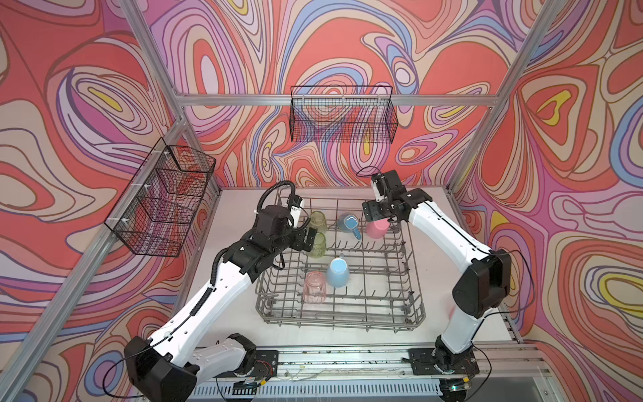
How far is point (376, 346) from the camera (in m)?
0.786
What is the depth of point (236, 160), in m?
1.150
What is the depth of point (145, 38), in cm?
75.4
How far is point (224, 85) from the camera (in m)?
0.901
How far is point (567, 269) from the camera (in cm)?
67.3
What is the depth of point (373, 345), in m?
0.797
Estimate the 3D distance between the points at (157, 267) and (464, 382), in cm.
103.1
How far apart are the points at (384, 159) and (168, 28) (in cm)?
92.9
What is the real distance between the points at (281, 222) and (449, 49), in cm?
81.7
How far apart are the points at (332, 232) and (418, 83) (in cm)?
65.8
